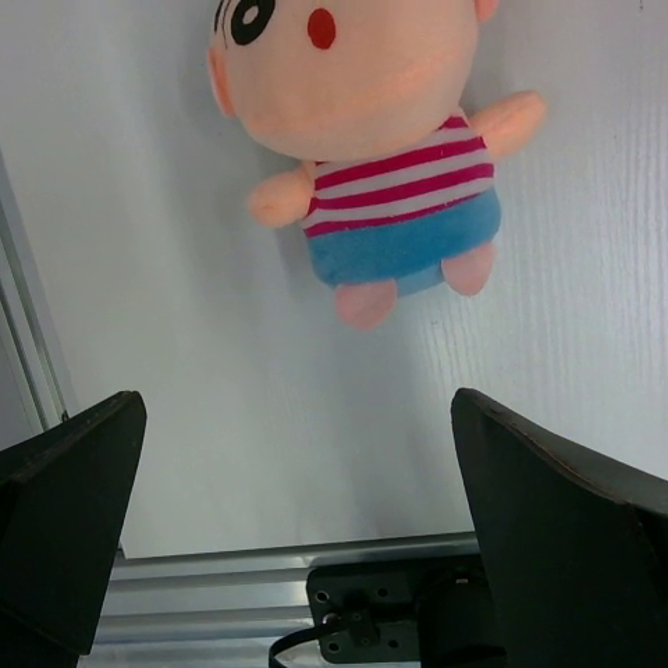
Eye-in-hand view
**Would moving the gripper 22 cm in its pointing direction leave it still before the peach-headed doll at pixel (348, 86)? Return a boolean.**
False

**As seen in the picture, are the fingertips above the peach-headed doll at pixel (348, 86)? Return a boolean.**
False.

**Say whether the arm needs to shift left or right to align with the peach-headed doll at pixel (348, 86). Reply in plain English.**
The peach-headed doll at pixel (348, 86) lies to the gripper's right.

